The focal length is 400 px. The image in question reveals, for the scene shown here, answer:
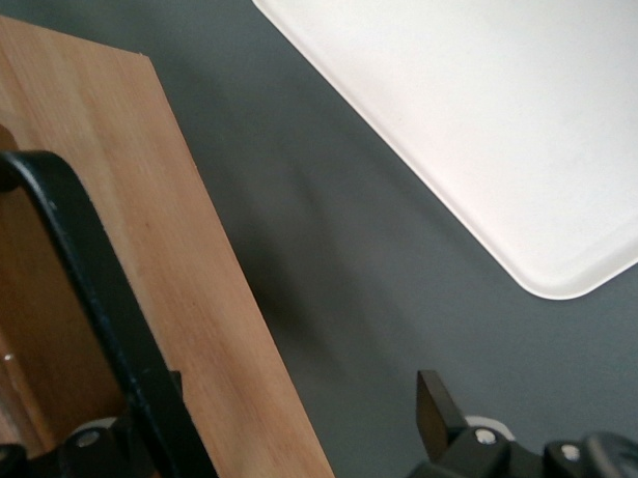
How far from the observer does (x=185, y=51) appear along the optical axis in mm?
397

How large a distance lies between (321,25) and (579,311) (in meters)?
0.316

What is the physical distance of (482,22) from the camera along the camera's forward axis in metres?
0.294

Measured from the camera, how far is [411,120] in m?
0.329

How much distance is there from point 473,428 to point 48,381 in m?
0.125

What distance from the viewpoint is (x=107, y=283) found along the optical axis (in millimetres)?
107

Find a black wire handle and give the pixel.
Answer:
[96, 293]

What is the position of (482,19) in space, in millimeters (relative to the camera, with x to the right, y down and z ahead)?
(121, -163, 294)

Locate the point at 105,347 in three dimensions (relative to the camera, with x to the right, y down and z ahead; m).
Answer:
(-0.056, 0.028, 0.103)

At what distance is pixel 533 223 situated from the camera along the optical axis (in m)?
0.310

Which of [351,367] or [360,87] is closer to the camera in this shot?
[360,87]

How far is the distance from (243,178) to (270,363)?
9.45 inches

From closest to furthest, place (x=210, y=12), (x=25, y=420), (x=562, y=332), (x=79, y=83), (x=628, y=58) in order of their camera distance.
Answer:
(x=25, y=420), (x=79, y=83), (x=628, y=58), (x=562, y=332), (x=210, y=12)

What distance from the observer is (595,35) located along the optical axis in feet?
0.887

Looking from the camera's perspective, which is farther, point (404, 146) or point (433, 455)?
point (404, 146)

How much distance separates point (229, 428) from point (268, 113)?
290 millimetres

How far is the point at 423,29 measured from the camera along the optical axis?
31.0 centimetres

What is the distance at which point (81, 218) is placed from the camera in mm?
107
